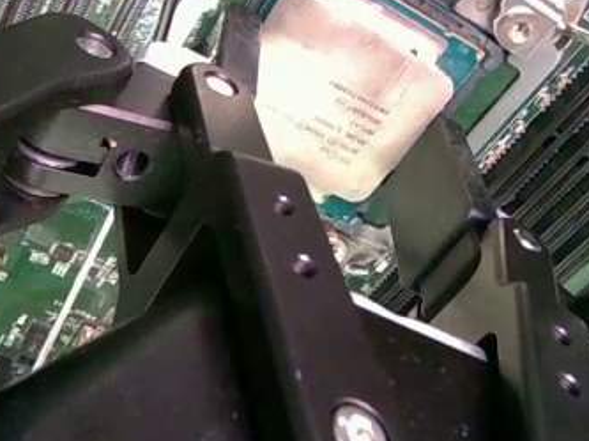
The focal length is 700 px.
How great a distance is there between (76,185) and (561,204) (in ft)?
0.39

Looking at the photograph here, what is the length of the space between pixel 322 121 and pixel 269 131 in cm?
1.2

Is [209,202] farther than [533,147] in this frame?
No

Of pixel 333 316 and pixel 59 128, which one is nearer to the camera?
pixel 333 316

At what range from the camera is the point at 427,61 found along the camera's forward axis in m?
0.14

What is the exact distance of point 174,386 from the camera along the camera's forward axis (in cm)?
6.9

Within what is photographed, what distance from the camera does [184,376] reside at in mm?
71

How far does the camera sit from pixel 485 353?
0.10m

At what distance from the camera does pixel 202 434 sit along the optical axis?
67 millimetres

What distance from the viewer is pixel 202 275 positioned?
0.09 metres

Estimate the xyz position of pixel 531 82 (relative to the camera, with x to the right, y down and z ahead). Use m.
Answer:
(0.052, -0.030, 0.153)

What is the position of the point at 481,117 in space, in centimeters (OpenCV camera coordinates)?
(4.3, -2.3, 15.9)

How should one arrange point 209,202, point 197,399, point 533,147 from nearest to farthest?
point 197,399
point 209,202
point 533,147

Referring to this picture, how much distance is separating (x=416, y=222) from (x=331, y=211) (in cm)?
3.2

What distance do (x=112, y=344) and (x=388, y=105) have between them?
9.4cm

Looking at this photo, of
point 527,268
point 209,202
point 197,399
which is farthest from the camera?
point 527,268

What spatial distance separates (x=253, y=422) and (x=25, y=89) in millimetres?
52

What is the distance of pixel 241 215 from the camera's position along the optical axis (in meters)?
0.08

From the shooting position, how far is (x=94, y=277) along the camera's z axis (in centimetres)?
19.5

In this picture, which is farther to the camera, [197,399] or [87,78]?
[87,78]

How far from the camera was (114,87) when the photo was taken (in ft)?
0.35

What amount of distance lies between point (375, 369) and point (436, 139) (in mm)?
85

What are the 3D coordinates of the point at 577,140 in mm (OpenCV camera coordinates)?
(65, -18, 162)
